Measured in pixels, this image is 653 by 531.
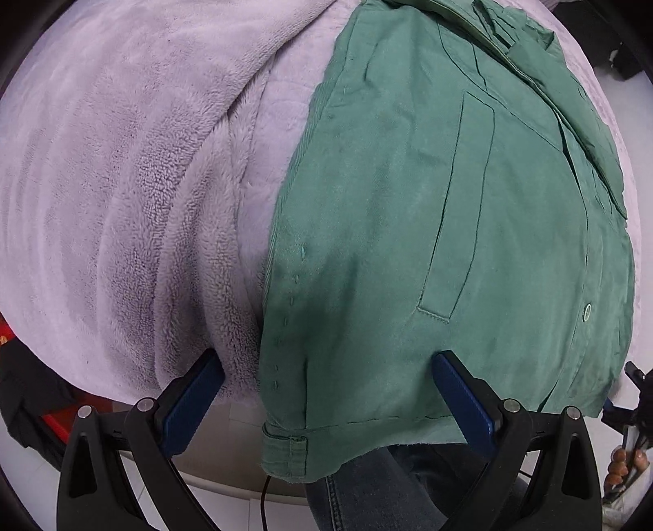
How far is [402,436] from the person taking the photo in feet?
0.36

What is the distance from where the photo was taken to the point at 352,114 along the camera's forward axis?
0.305 ft

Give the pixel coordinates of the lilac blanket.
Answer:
(122, 184)

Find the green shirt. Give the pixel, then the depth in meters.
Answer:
[449,228], 0.105 meters

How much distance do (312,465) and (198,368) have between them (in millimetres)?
74

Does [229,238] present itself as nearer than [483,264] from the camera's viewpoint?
Yes

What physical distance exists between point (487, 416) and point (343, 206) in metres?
0.09

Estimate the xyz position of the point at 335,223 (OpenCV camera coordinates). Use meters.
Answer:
(0.002, -0.021, 0.094)

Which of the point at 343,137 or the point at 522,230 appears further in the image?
the point at 522,230

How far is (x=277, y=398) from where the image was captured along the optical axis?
0.10 metres

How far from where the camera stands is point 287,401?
9.8cm

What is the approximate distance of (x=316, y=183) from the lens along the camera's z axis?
3.61 inches

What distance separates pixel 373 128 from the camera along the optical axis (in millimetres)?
95

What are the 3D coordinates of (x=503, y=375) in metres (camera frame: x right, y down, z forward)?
(0.108, 0.061, 0.119)

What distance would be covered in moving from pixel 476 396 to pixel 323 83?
14.2 centimetres

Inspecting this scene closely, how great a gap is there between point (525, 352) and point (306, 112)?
0.18 meters

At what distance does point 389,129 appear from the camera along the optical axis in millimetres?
96

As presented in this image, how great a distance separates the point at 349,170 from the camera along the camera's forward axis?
9.4 centimetres
